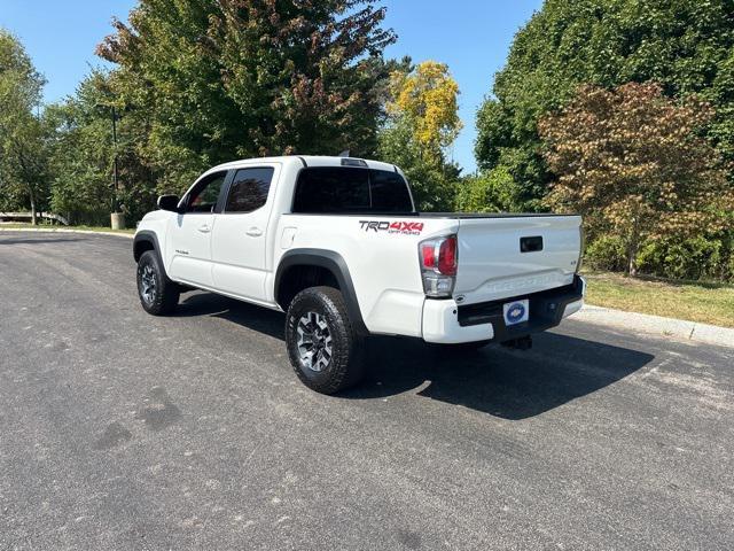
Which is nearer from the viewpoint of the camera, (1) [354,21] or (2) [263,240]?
(2) [263,240]

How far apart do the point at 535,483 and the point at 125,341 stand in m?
4.49

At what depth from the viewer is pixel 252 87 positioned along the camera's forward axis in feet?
42.5

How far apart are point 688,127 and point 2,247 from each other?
1848 centimetres

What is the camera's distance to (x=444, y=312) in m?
3.37

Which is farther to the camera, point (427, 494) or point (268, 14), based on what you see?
point (268, 14)

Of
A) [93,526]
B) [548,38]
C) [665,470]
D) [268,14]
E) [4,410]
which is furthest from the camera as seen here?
[548,38]

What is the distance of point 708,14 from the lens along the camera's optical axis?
13.3m

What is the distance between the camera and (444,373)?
4680 millimetres

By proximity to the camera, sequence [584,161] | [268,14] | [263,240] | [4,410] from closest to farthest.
[4,410] → [263,240] → [584,161] → [268,14]

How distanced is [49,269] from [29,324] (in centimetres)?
536

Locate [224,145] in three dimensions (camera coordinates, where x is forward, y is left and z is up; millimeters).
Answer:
(14766, 4066, 3707)

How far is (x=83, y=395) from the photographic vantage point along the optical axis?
4.11m

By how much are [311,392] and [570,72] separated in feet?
48.8

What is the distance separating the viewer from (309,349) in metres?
4.30

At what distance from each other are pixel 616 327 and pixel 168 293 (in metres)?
5.72

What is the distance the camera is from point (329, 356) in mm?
4102

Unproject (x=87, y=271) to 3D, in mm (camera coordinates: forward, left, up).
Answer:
(10656, 5739, 82)

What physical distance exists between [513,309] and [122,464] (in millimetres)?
2786

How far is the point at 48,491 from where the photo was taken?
2.79 meters

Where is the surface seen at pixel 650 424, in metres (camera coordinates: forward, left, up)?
(3.69, -2.02, -1.06)

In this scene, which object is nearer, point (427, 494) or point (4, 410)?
point (427, 494)

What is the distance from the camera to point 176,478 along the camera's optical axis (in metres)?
2.93
